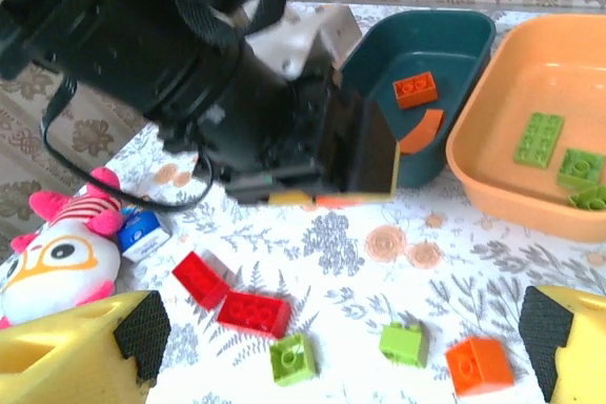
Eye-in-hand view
Q: Rotate this picture by 180°. Which side is the plush toy on relative to the small green brick at (533, 152), left or right?
A: Right.
Q: To have a horizontal scan of the image reach the plush toy before the small green brick at (533, 152), should it begin at the left or right edge?
A: Left.
Q: If the photo were read like a map with north at the top, which of the plush toy or the small green brick at (533, 152) would be further south?
A: The plush toy.
